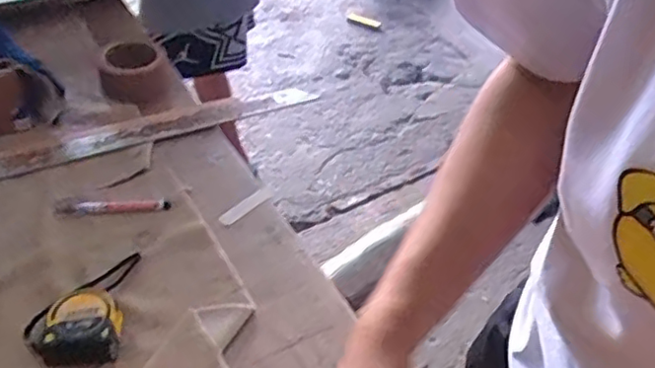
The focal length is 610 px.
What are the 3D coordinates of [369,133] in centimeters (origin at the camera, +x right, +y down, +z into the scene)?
(14.5, -17.6, 214.2)

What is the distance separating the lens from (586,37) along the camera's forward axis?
1.192 ft

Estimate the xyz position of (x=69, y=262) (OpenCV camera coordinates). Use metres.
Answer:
(-0.281, 0.086, 0.662)

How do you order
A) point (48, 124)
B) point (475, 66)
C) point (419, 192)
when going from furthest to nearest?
point (475, 66) → point (419, 192) → point (48, 124)

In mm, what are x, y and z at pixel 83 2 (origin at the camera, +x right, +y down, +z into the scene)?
(-437, -325, 1076)

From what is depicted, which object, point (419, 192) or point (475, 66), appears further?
point (475, 66)

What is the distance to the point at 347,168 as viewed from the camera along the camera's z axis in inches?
78.39

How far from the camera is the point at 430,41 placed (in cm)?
259.7

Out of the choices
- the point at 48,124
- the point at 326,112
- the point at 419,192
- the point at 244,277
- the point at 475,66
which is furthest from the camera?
the point at 475,66

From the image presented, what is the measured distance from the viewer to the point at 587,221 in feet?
1.08

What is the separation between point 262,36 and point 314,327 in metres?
2.13

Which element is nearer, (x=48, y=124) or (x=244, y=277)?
(x=244, y=277)

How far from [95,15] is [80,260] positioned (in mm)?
586

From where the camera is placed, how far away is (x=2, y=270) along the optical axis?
642 mm

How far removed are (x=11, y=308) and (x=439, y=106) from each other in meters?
1.84

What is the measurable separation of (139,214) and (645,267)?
562mm

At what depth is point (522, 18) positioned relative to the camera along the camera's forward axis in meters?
0.40

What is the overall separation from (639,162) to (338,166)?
1.73 m

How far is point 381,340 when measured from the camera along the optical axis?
14.37 inches

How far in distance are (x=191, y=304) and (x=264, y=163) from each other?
53.55 inches

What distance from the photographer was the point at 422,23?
2712mm

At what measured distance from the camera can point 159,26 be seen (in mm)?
1258

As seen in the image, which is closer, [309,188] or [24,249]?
[24,249]
